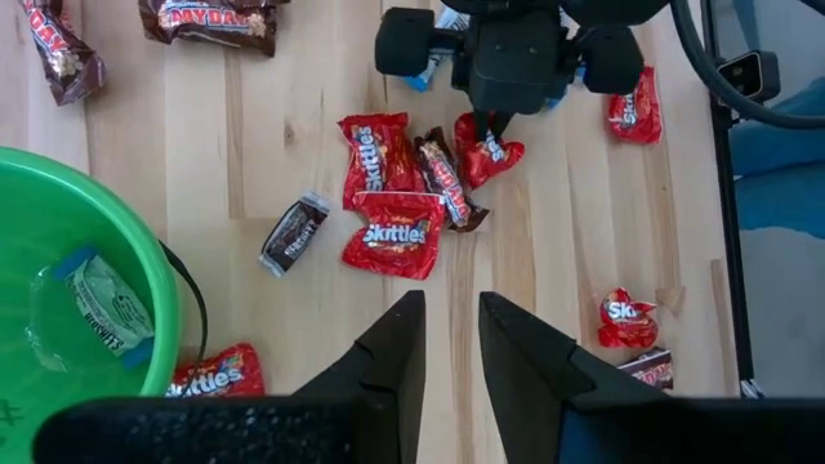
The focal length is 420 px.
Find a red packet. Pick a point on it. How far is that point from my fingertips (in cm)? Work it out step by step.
Where the fingertips would meet: at (454, 309), depth ~ 11.0 cm
Red packet: at (391, 249), depth ~ 34.2 cm
Ahead = object depth - fingertip depth = 34.2 - 11.0 = 23.2 cm
Right of the fingertips ~ -3.0 cm
Down from the fingertips ~ -0.8 cm
Distance = sqrt(ahead**2 + right**2 + down**2) = sqrt(23.2**2 + (-3.0)**2 + (-0.8)**2) = 23.4 cm
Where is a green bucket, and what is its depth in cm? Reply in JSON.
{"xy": [65, 214], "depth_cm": 25.4}
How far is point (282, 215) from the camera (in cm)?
33.1
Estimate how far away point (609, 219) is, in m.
0.412
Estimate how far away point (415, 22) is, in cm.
30.4
